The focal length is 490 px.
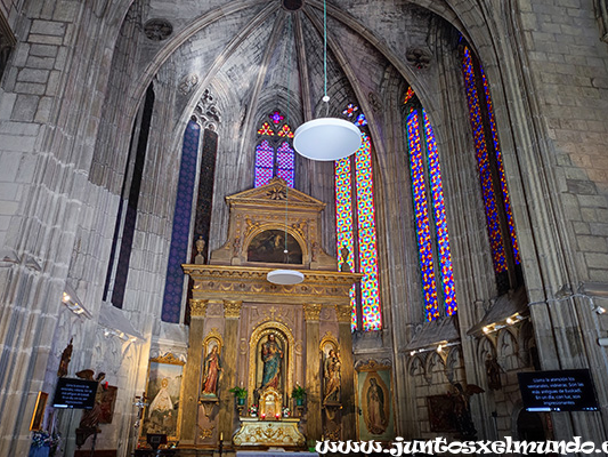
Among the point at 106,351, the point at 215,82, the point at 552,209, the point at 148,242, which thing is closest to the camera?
the point at 552,209

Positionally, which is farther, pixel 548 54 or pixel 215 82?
pixel 215 82

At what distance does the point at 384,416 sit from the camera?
1529cm

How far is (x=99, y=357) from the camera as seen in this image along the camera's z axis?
38.6 feet

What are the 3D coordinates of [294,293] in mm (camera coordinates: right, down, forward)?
(-309, 2159, 16530)

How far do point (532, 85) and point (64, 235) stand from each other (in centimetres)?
1008

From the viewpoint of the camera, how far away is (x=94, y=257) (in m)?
11.8

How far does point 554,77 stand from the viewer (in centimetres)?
1092

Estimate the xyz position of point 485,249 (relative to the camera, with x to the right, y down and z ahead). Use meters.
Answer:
(4.82, 0.56, 13.29)

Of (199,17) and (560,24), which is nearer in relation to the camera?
(560,24)

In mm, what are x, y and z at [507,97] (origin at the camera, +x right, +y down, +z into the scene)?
(4489, -2891, 11060)

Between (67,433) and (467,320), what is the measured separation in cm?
987

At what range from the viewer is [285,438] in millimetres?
13960

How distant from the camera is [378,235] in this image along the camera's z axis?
17.6 metres

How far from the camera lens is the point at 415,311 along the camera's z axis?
51.4ft

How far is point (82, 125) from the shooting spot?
986cm

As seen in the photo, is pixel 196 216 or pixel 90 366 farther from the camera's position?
pixel 196 216

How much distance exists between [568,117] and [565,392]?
5.68 meters

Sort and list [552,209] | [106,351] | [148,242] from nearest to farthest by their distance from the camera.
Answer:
[552,209] < [106,351] < [148,242]

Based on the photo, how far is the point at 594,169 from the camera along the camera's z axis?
33.4ft

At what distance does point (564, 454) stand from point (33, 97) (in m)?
11.4

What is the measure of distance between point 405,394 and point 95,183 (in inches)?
418

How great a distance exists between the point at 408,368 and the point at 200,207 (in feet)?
30.3
